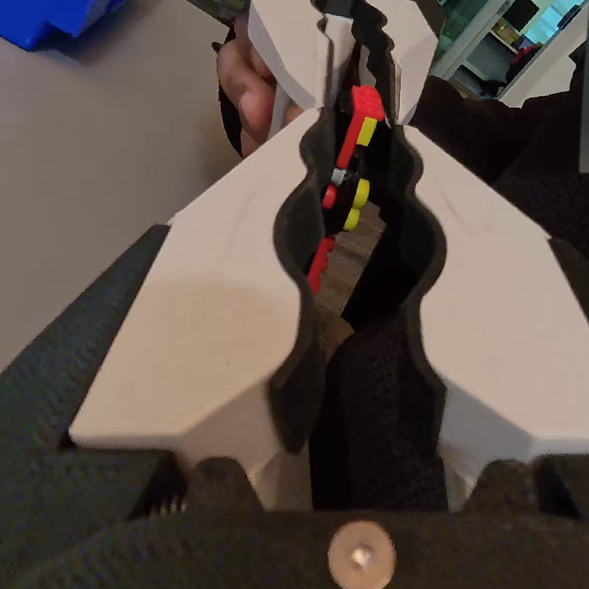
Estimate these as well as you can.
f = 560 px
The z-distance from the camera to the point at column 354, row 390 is 0.27 metres.
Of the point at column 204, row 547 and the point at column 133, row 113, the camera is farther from the point at column 133, row 113.
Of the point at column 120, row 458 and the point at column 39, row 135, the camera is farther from the point at column 39, row 135.
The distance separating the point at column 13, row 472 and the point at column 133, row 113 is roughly 0.32 metres.
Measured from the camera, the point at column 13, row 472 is 0.07 metres away.
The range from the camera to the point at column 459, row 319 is 0.08 metres.
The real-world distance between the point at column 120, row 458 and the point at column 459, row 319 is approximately 0.04 metres.
